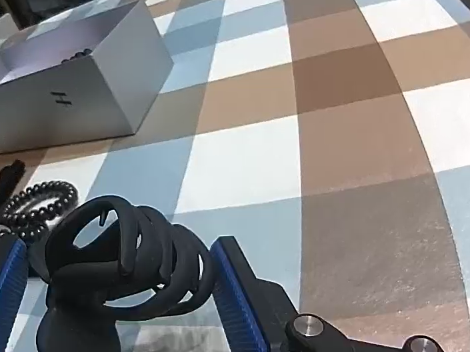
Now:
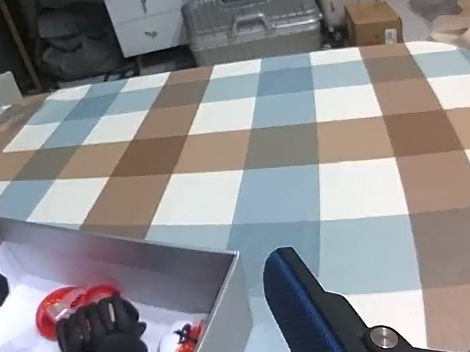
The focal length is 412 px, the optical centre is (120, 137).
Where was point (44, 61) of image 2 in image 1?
hidden
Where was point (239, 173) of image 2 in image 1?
[172, 13]
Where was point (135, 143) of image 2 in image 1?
hidden
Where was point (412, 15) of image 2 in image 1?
out of view
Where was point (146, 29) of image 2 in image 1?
out of view
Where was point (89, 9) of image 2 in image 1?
out of view
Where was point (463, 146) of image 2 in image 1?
out of view
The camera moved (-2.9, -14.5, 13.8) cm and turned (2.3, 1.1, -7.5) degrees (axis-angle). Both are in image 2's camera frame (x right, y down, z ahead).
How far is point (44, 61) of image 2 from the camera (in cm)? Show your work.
Same point in image 1: hidden, so can't triangulate
Estimated depth ≈ 196.8 cm
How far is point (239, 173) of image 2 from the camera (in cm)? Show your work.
Same point in image 1: (172, 13)
Lens distortion: too large to triangulate
Estimated depth ≈ 32.2 cm
